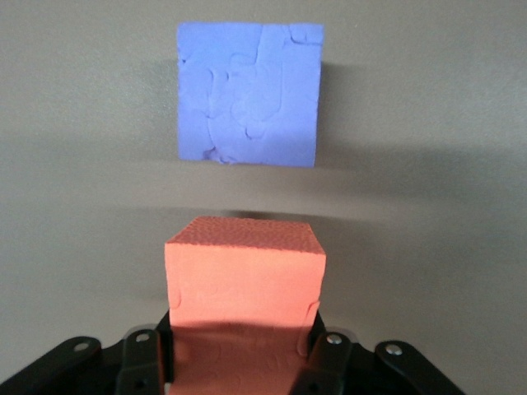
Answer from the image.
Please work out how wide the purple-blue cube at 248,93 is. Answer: I'd estimate 0.060 metres.
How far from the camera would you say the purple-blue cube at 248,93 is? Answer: Roughly 0.135 metres.
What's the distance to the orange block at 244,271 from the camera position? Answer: Looks like 0.116 metres.
